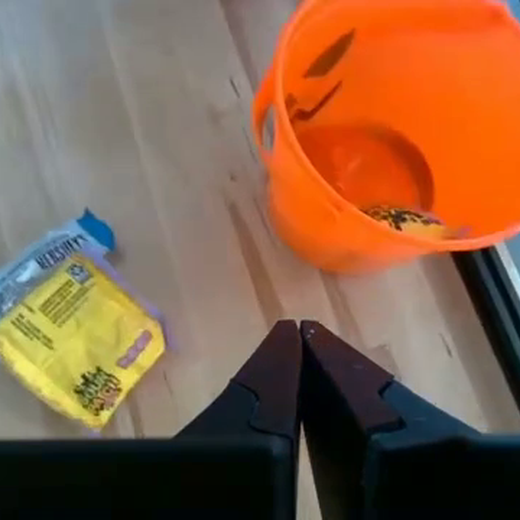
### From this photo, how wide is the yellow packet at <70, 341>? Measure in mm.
72

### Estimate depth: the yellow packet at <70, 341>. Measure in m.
0.246

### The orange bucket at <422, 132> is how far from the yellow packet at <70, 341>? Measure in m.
0.251

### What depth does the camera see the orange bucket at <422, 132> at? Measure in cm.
30.9

